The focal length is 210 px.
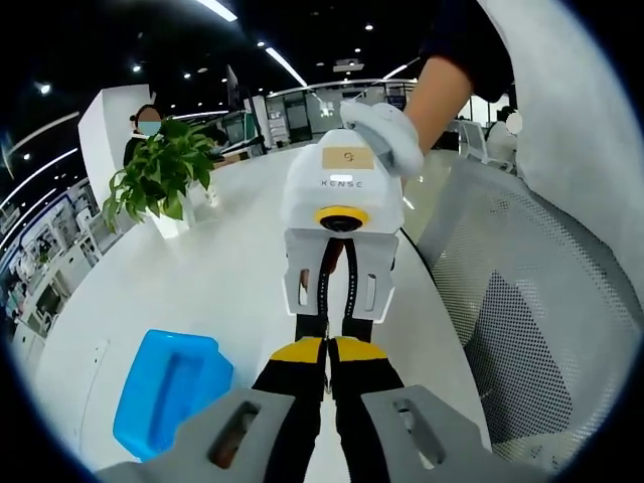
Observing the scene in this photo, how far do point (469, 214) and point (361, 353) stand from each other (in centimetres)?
24.8

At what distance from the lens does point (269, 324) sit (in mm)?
246

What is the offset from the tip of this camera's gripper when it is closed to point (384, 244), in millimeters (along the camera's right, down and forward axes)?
(39, -57, 33)

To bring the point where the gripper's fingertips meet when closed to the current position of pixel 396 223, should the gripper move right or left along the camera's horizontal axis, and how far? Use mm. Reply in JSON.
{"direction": "right", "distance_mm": 39}

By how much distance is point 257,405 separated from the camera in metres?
0.05

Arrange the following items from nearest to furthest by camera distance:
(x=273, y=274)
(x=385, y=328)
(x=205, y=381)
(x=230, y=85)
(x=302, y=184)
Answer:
(x=302, y=184)
(x=205, y=381)
(x=385, y=328)
(x=273, y=274)
(x=230, y=85)

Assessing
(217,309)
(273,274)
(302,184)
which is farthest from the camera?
(273,274)

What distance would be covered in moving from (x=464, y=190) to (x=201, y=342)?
14.48 inches

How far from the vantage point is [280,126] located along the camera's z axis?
512.9 centimetres

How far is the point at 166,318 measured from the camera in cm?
26.3

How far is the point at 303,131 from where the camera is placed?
525.3 centimetres

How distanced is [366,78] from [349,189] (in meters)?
6.29

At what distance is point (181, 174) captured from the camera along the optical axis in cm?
43.8

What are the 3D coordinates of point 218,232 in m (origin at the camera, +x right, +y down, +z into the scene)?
(-0.271, -0.023, 0.490)

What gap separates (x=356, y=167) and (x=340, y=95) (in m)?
6.09

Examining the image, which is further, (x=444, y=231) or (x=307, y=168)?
(x=444, y=231)

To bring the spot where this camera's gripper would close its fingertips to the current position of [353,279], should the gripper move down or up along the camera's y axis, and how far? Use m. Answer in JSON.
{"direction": "up", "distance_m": 0.032}

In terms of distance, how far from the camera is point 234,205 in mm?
636

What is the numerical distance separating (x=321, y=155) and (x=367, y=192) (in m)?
0.03

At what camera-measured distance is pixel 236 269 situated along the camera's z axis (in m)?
0.35

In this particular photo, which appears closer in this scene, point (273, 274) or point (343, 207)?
point (343, 207)

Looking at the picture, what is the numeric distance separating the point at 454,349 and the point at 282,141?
6106 millimetres

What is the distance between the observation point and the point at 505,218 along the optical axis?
7.06 inches

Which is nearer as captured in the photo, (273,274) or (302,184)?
(302,184)

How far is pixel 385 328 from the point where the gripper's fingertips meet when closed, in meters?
0.13

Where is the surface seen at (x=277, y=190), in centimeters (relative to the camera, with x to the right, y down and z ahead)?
(-16.2, -17.2, 68.2)

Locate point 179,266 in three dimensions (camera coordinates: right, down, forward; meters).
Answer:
(-0.325, 0.053, 0.389)
